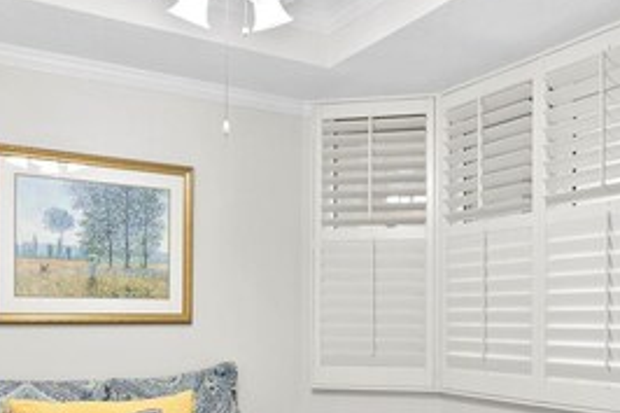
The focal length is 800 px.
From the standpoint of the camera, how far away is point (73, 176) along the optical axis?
12.6 ft

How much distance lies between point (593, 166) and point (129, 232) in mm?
2141

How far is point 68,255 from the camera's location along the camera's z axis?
12.4ft

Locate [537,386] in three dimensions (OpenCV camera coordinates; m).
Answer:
(1.01, 0.79, 3.42)

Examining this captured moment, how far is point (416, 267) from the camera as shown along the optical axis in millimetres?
4147

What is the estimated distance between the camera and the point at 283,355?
167 inches

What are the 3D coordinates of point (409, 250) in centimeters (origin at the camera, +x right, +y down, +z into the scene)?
(52, 24, 417)

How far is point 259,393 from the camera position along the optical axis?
4155mm

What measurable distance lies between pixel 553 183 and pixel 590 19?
683 millimetres

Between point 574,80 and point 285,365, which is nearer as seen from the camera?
point 574,80

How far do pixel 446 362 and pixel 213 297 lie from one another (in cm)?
124

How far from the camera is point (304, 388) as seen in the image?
4239 millimetres

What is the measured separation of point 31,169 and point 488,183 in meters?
2.08

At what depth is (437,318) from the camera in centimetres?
406

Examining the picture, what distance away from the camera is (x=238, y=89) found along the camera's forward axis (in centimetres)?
427

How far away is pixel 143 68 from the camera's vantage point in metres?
4.02

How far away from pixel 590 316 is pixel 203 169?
2.05m

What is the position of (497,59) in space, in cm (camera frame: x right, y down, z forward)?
(86, -66, 370)

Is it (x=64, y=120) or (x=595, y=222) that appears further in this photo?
(x=64, y=120)

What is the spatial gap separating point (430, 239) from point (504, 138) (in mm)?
664
